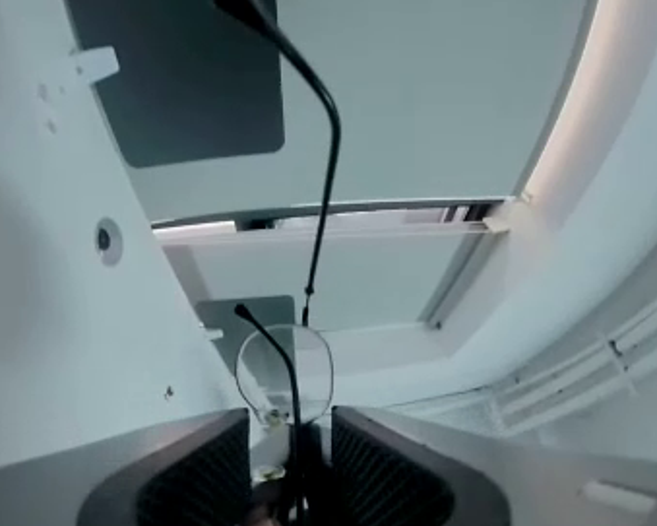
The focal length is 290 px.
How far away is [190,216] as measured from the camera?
68.6cm

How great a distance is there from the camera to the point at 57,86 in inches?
8.51

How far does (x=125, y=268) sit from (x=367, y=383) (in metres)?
1.377

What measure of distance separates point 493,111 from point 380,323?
38.80 inches

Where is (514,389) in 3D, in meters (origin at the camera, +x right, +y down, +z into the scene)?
(1.490, 0.981, 2.021)

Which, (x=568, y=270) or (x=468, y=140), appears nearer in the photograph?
(x=468, y=140)

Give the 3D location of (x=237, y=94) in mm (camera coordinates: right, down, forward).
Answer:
(-110, -213, 327)

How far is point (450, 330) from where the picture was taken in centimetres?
130.8

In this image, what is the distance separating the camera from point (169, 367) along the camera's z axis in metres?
0.495

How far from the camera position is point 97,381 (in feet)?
0.919

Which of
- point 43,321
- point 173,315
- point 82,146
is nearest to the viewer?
point 43,321

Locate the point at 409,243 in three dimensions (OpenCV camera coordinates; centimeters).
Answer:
(26.1, -6.3, 92.4)

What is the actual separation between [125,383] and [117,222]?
9.18 inches

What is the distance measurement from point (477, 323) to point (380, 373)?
0.528m

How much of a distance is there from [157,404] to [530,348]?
1838 mm

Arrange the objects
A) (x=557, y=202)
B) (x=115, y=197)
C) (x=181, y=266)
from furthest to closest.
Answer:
(x=181, y=266) > (x=557, y=202) > (x=115, y=197)

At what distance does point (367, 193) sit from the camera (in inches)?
27.79

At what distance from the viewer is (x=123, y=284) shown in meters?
0.365

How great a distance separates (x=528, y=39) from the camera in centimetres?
45.3

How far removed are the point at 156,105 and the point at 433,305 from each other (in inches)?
48.83

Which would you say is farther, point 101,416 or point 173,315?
point 173,315

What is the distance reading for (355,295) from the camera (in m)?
1.119

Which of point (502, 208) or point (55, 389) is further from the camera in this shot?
point (502, 208)
